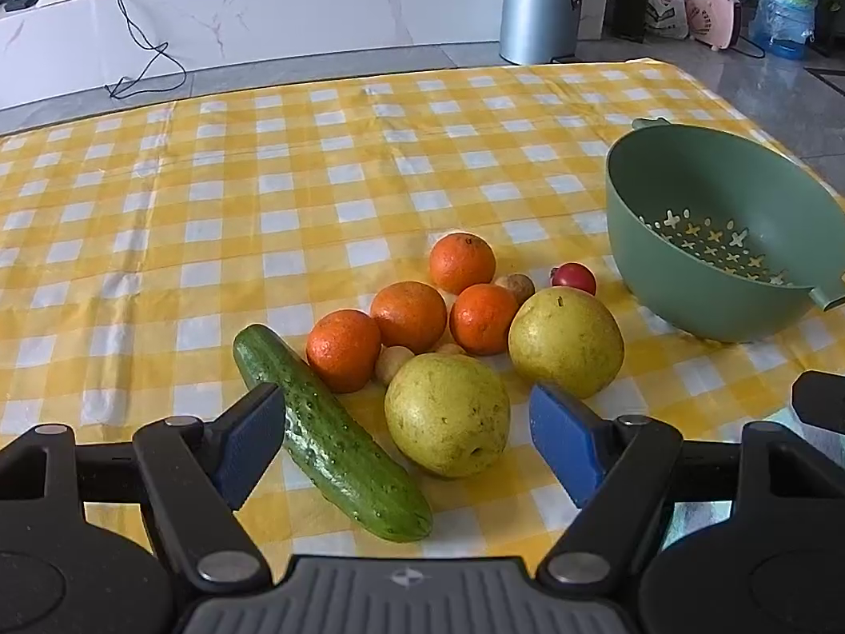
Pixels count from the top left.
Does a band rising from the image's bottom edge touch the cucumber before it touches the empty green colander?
Yes.
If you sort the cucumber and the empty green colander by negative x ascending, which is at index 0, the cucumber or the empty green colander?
The empty green colander.
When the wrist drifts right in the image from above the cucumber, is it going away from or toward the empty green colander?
Toward.
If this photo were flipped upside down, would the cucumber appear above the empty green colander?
Yes.
